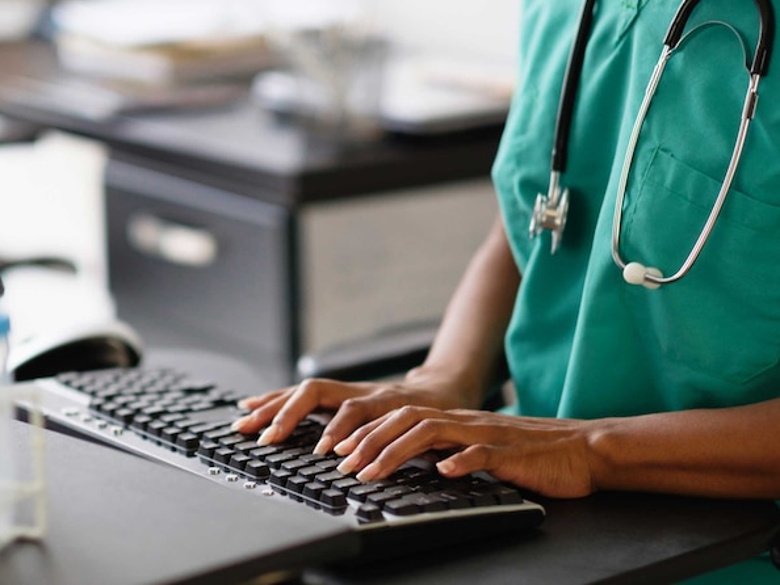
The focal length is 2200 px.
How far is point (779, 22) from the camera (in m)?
1.48
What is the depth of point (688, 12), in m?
1.51
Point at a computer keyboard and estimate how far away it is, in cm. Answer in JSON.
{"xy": [280, 467], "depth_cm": 138.7}
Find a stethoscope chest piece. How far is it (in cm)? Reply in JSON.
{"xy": [550, 213], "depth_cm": 161.4}
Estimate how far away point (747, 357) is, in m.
1.51
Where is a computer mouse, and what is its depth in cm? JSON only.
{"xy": [76, 350], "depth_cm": 173.1}
